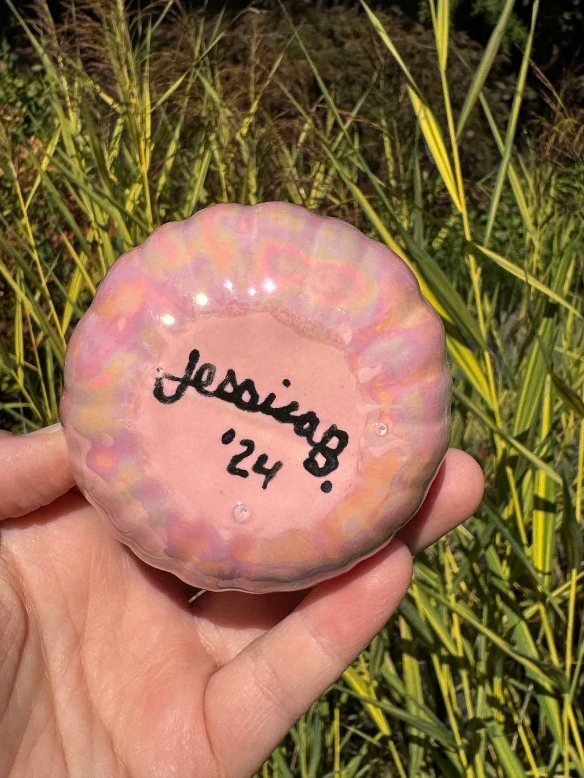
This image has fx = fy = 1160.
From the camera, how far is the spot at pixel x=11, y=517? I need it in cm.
The camera sees the spot at pixel x=11, y=517 at a depth of 26.3 cm.
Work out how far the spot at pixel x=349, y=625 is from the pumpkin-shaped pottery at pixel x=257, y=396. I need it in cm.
In the real scene, the spot at pixel x=349, y=625 and the pumpkin-shaped pottery at pixel x=257, y=396 are separated by 5.3 cm, point to point.
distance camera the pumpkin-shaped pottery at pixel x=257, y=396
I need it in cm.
The depth of the pumpkin-shaped pottery at pixel x=257, y=396 is 24.5 cm.
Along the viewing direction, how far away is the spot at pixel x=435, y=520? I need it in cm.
The spot at pixel x=435, y=520 is at a depth of 26.2 cm.
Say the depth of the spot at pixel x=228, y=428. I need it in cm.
The camera sees the spot at pixel x=228, y=428 at a depth of 24.5 cm.
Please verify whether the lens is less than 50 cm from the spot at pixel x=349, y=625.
Yes.
